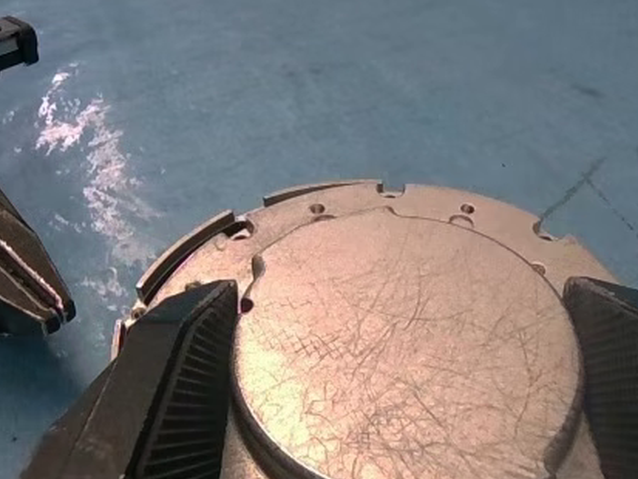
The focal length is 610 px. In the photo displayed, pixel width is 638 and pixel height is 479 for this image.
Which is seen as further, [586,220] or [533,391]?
[586,220]

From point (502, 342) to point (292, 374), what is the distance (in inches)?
1.30

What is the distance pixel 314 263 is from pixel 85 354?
0.236 feet

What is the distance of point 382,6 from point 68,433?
0.853 feet

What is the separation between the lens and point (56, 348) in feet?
0.495

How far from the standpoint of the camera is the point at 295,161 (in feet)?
0.662

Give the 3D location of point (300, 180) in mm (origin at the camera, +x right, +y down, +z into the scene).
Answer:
(-6, -19, 195)

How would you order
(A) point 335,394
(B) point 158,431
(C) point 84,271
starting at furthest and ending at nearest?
1. (C) point 84,271
2. (A) point 335,394
3. (B) point 158,431

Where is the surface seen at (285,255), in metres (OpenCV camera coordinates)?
(-0.006, 0.003, 0.113)

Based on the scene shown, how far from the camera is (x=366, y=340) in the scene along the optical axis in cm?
9.7

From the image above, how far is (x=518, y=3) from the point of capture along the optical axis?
0.283 meters

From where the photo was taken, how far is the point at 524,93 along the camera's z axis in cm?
22.7

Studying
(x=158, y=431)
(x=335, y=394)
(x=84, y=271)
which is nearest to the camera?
(x=158, y=431)

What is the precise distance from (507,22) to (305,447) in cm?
23.9

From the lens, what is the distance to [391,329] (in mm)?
98

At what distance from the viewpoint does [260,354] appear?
9.7 cm

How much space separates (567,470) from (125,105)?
200mm

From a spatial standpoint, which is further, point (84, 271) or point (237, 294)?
point (84, 271)

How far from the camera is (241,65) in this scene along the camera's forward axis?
250 millimetres

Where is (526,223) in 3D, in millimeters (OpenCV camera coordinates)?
(43, -3, 125)

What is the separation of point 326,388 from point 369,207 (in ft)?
0.161

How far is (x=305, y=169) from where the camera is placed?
0.199 m

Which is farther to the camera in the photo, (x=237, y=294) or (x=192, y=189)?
(x=192, y=189)
